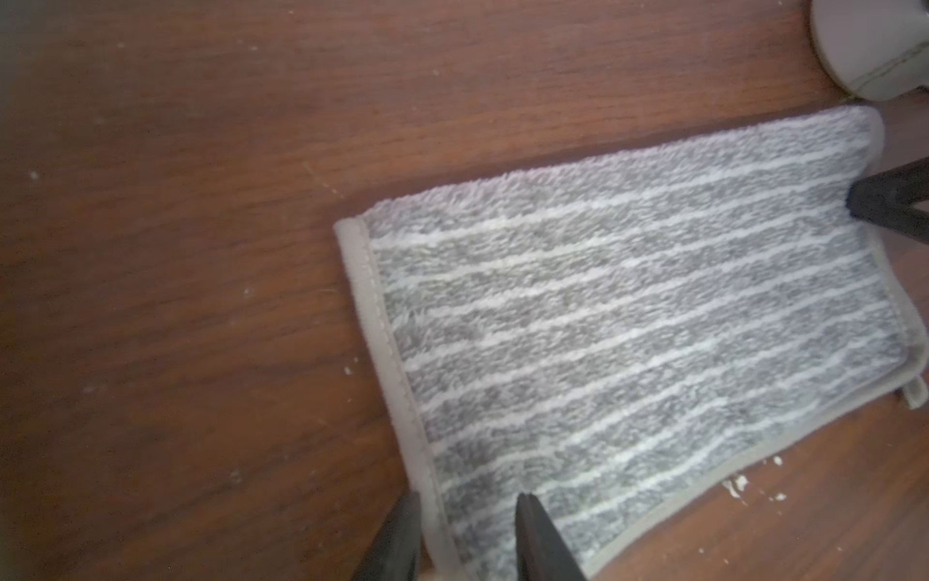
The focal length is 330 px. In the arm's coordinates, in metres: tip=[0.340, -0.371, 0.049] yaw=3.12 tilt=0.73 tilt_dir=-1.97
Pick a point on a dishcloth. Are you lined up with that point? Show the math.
Dishcloth: at (627, 326)
Going straight down, the gripper lands at: (452, 472)
Gap right in the image: about 0.068 m
Gap up in the image: about 0.046 m
Image right, in the arm's axes = (cos(yaw), sin(yaw)) = (cos(3.12), sin(3.12)) = (-1.000, 0.022)
Image up, in the arm's axes = (-sin(yaw), cos(yaw)) = (-0.022, -1.000)
Move = gap right * image right + gap up * image up = 0.068 * (-1.000, 0.022) + 0.046 * (-0.022, -1.000) = (-0.069, -0.045) m
Target = tip + move = (0.340, -0.371) + (-0.069, -0.045) = (0.271, -0.416) m
Distance to move = sqrt((-0.069)^2 + (-0.045)^2) = 0.082 m
Lined up (within 0.02 m)? 0.082 >= 0.02, so no
